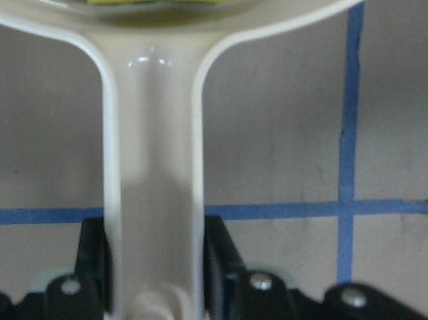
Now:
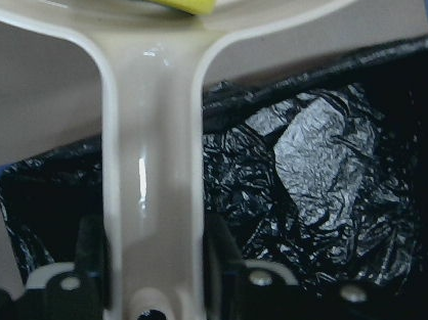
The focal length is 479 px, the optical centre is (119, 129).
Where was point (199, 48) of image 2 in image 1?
moved
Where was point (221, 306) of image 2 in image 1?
on the gripper
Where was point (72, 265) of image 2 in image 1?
on the gripper
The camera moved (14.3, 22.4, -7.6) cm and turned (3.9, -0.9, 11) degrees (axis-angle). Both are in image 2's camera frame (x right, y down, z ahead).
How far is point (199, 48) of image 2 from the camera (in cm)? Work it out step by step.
In image 1: it moved, so can't triangulate
Depth ≈ 15.4 cm
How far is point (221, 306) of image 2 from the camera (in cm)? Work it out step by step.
In image 1: it moves with the camera, so can't triangulate
Depth ≈ 12.5 cm
